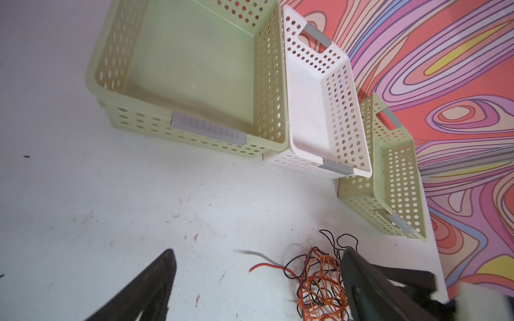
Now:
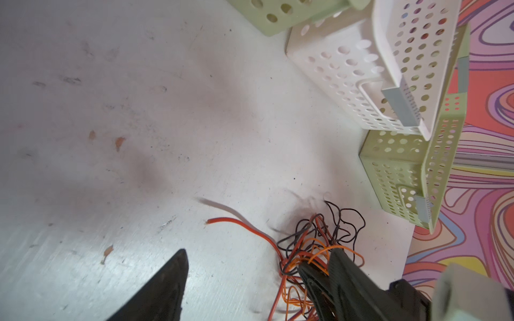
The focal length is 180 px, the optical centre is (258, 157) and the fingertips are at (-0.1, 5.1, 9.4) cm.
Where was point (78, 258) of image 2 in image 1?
[186, 304]
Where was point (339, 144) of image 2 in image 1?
[318, 195]
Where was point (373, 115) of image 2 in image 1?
[329, 172]
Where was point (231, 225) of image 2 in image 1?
[258, 272]
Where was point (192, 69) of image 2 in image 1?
[220, 190]
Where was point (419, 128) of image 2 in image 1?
[356, 173]
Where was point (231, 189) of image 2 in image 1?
[252, 248]
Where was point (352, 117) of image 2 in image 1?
[320, 175]
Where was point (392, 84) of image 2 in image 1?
[318, 164]
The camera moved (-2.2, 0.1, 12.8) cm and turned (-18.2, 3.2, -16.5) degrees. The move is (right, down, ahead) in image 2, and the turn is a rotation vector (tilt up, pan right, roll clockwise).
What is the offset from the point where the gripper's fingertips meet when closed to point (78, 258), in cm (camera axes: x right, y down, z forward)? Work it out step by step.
Match in image 1: (186, 304)
Lens distortion: small
Corrected for the turn = (186, 304) rotated by (18.2, -3.2, 16.5) degrees = (160, 207)
Disparity in x = 160 - 78 = 82 px
Pixels from centre = 160 - 258 = -98 px
Depth = (focal length * move right - pixels from centre * move ahead) / disparity = (180 * (-2.2) - (-98) * 12.8) / 82 = (-396 - (-1254.4)) / 82 = 858.4 / 82 = 10.5 cm
Right of the camera ~ -10.6 cm
Down from the camera ~ 5.6 cm
From the fingertips = (right, down, depth) - fingertips = (-10.6, 5.6, 10.5) - (-0.1, 5.1, 9.4) = (-10.5, 0.5, 1.1) cm
Between the fingers? no
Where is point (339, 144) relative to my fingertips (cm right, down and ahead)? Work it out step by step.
Match in image 1: (318, 195)
Lens distortion: small
Corrected for the turn = (318, 195) rotated by (18.2, -3.2, 16.5) degrees = (301, 151)
Disparity in x = 301 - 339 = -38 px
Pixels from centre = 301 - 258 = 43 px
Depth = (focal length * move right - pixels from centre * move ahead) / disparity = (180 * (-2.2) - 43 * 12.8) / (-38) = (-396 - 550.4) / (-38) = -946.4 / (-38) = 24.9 cm
Right of the camera = (x - centre x) * depth / focal length = (339 - 258) * 24.9 / 180 = 11.2 cm
Down from the camera = (y - centre y) * depth / focal length = (144 - 157) * 24.9 / 180 = -1.8 cm
From the fingertips = (right, down, depth) - fingertips = (11.2, -1.8, 24.9) - (-0.1, 5.1, 9.4) = (11.3, -6.9, 15.5) cm
Between the fingers? no
